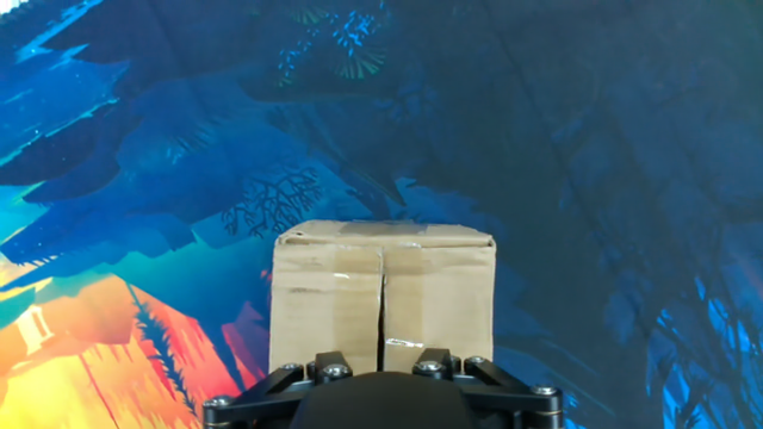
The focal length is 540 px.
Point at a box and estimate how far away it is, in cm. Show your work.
Pixel: (383, 285)
Edges: (272, 294), (492, 302)
Size in pixels = √((492 − 272)² + (302 − 294)²) = 220 px
True size ≈ 9.4 cm
Distance = focal length × true size / size in pixels = 540 × 9.4 / 220 = 23.1 cm
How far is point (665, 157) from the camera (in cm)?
39.9
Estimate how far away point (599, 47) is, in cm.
39.6
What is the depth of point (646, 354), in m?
0.404
